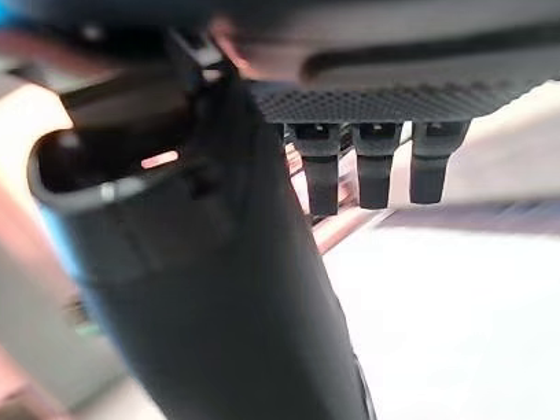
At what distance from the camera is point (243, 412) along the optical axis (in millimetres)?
68

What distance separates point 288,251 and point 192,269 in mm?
15

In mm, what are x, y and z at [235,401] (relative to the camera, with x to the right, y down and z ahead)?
(-7, 31, 67)

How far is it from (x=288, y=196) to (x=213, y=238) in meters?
0.015

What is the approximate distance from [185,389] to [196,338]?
0.034ft

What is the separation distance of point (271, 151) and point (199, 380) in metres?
0.037

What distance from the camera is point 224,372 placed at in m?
0.065

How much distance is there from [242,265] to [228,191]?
1.1cm

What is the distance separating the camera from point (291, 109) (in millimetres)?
83

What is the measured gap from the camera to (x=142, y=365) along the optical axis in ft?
0.214

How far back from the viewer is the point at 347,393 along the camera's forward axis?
73mm

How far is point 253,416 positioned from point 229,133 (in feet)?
0.149

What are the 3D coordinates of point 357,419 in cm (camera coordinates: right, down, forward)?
(1.5, 4.0, 7.5)

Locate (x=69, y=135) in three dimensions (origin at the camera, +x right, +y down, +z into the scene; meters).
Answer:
(-0.028, -0.010, 0.061)

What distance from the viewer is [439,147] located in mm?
122

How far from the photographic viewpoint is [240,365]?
2.53 inches

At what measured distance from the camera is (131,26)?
0.180 feet

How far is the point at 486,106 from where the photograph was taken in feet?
0.245
